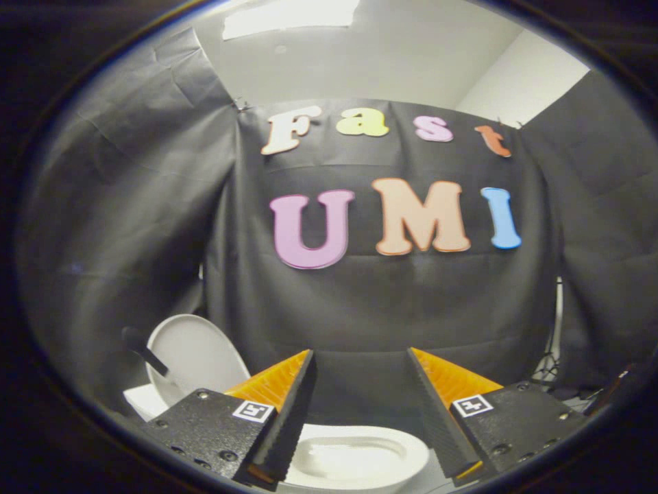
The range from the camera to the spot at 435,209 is 736 mm.
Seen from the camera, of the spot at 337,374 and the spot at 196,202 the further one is the spot at 196,202.
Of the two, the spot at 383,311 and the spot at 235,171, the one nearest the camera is the spot at 383,311.
